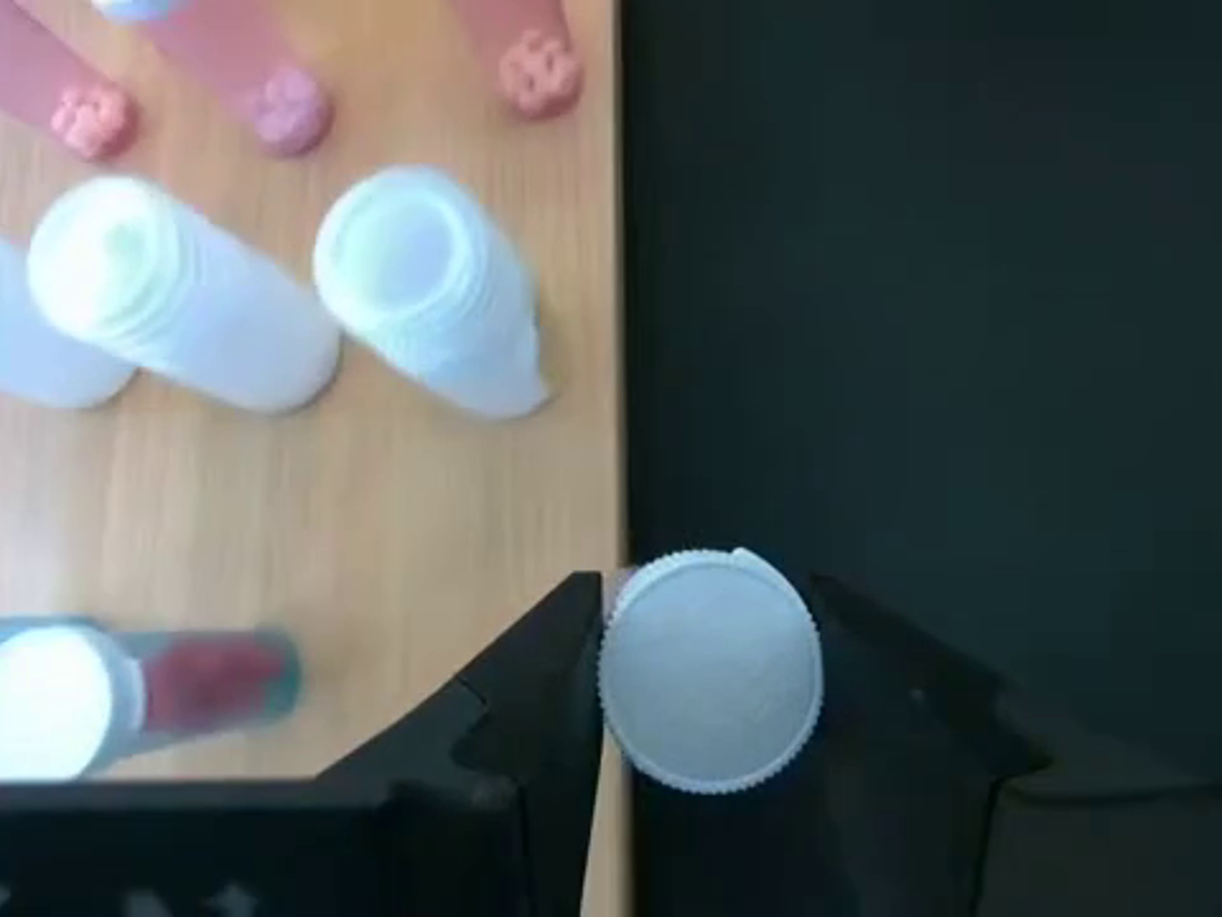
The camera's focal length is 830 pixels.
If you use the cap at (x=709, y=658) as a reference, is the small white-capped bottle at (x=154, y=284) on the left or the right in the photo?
Left
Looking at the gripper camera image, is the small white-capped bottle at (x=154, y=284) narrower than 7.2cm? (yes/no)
Yes
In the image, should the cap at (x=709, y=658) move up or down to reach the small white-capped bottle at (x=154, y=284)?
Up
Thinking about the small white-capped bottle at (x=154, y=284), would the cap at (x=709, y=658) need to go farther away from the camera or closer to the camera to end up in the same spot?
Farther
